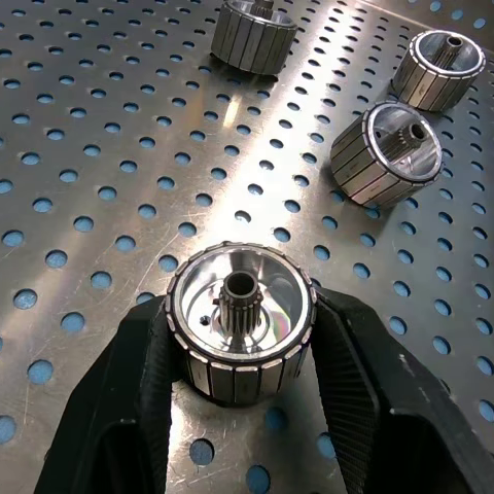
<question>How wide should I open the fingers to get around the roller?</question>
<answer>1.5 in</answer>
